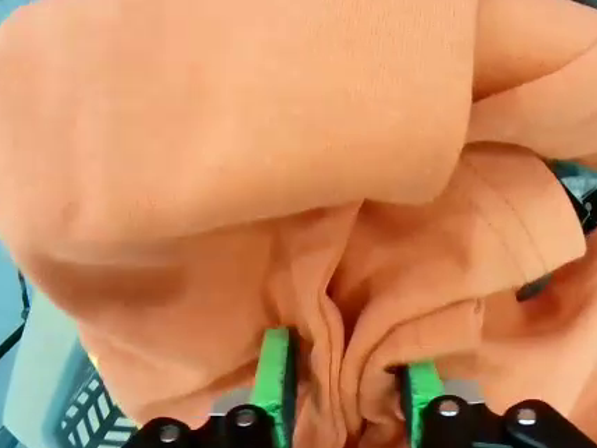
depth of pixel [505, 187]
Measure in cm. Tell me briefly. The camera is separated from pixel [505, 187] by 12.2 centimeters.
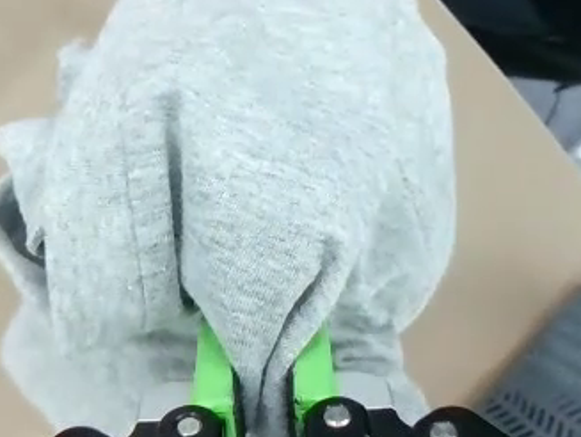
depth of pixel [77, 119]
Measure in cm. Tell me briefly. The camera is separated from pixel [77, 119] by 12.6 centimeters.
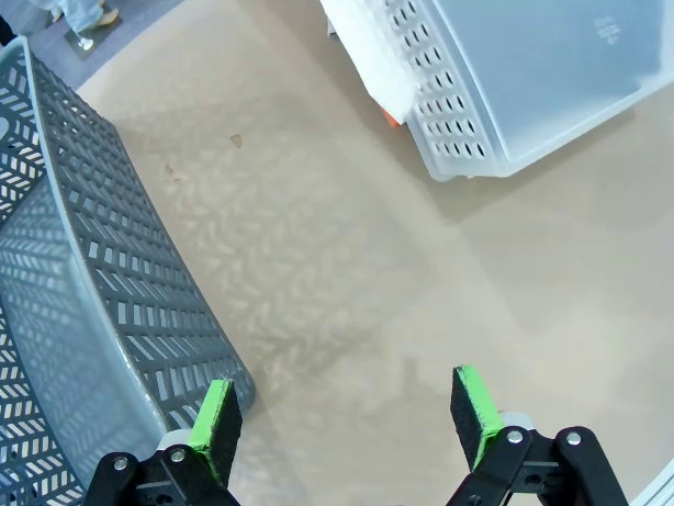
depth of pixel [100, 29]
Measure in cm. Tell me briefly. The camera is separated from pixel [100, 29] by 152.5 centimeters.
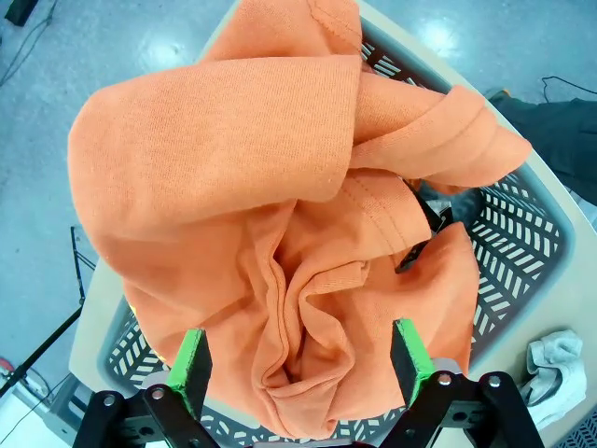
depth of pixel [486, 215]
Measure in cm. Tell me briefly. The camera is separated from pixel [486, 215] by 27.0 centimeters.
